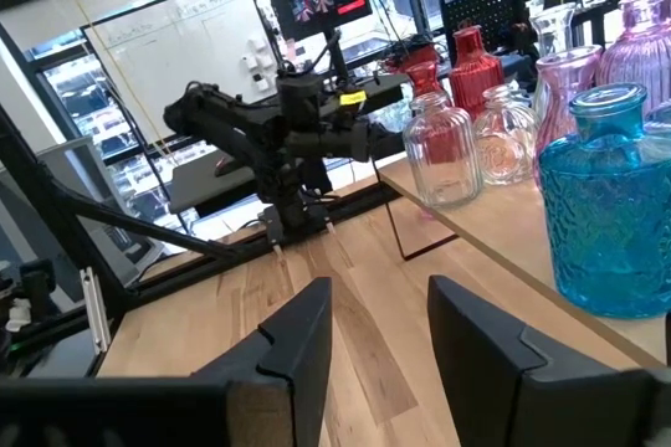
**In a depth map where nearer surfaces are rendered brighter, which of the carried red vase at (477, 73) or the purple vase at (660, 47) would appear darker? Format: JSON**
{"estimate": "the carried red vase"}

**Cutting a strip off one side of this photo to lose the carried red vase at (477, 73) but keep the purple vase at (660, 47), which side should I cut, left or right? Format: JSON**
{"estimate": "left"}

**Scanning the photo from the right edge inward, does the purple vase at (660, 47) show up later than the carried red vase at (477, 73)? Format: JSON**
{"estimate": "no"}

